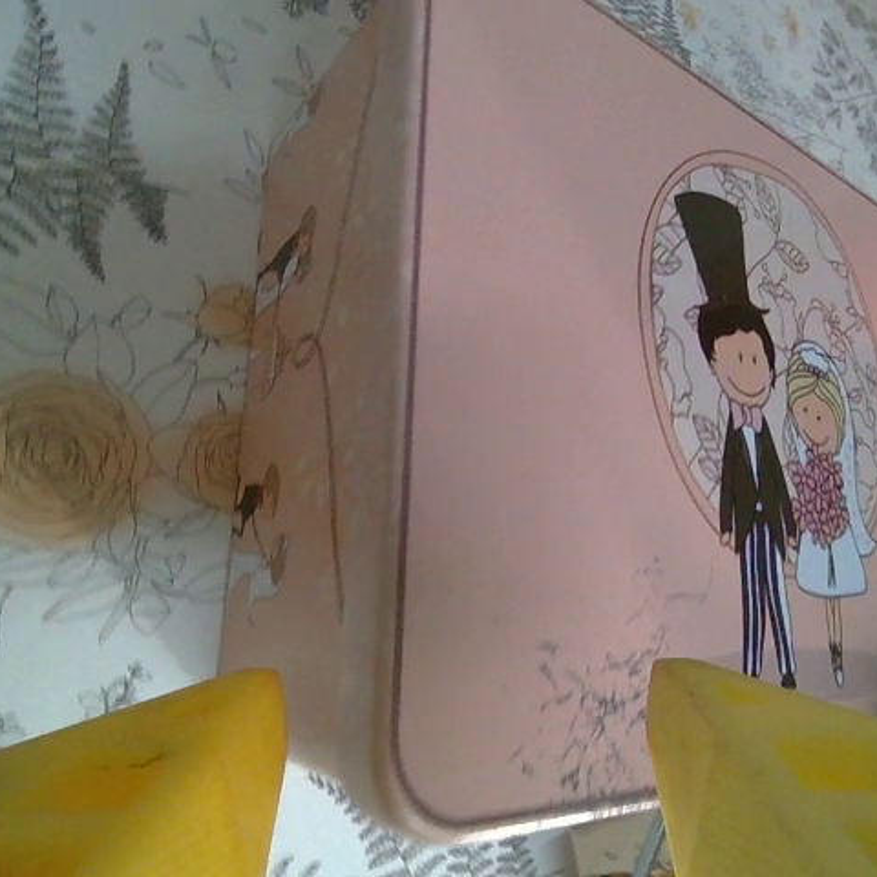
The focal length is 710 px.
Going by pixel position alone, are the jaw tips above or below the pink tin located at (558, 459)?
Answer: below
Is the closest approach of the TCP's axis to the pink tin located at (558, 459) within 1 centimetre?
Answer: no
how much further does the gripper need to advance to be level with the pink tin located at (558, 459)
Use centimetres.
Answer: 5.2
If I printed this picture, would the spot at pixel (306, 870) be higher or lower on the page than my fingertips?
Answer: lower
